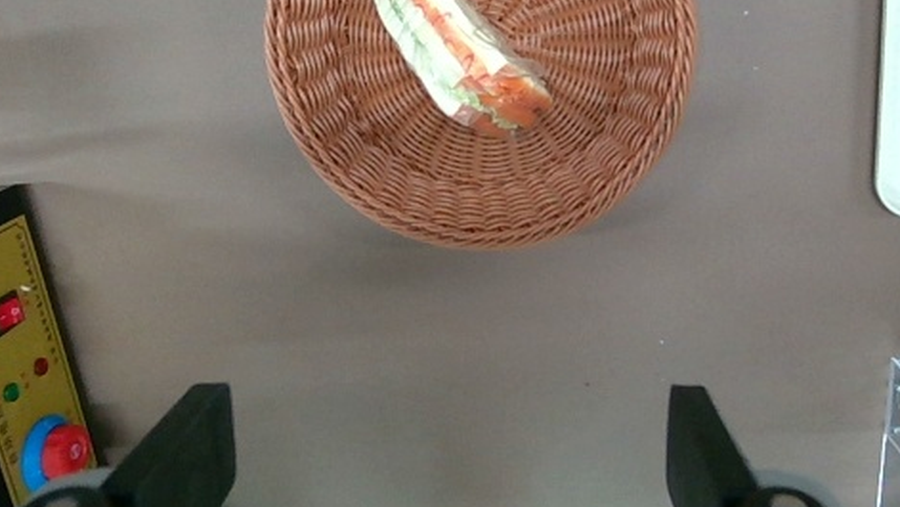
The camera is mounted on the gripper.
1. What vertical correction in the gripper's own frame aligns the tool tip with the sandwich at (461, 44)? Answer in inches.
up 2.8 inches
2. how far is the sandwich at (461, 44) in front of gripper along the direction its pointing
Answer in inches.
12.3 inches
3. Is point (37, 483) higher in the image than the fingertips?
no
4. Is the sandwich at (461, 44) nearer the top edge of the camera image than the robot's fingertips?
yes
